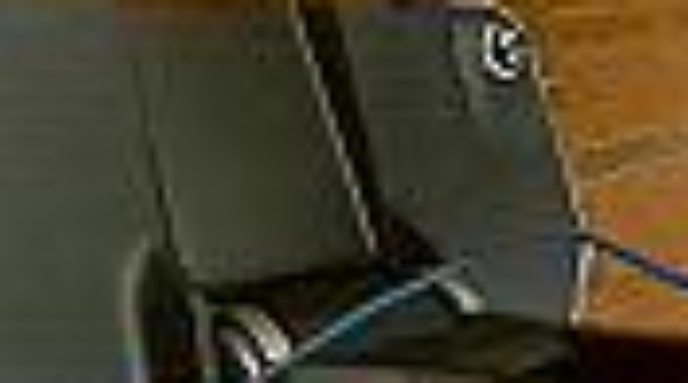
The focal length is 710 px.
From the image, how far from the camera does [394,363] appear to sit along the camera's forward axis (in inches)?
14.26

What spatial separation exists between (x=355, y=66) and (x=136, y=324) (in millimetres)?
285

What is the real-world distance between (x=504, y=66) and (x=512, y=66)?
1.2cm

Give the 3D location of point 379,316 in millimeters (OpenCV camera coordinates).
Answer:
(21, 78, 447)

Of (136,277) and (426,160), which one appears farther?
(426,160)

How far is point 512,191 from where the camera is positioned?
0.675 metres

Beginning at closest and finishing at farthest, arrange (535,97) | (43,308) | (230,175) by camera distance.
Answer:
(43,308) → (230,175) → (535,97)

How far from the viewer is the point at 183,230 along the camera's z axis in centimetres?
51.3

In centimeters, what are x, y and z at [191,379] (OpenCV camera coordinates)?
(-9.9, 12.1, 45.2)

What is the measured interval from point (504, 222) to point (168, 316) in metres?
0.333

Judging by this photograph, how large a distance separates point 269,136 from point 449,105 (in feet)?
0.571

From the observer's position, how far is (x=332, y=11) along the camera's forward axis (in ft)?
2.011

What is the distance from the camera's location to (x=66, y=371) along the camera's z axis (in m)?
0.423

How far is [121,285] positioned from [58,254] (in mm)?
44

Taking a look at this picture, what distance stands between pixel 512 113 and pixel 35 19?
1.438 feet

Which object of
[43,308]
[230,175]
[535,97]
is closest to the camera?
[43,308]

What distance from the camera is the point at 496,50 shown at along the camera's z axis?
2.262 ft

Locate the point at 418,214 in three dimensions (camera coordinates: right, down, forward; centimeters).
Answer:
(6.0, 1.9, 60.2)

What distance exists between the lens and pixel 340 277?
0.575 m

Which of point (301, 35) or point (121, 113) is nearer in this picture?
point (121, 113)

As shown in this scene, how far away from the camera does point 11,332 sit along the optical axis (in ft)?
1.359

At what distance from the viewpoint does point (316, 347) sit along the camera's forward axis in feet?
1.333
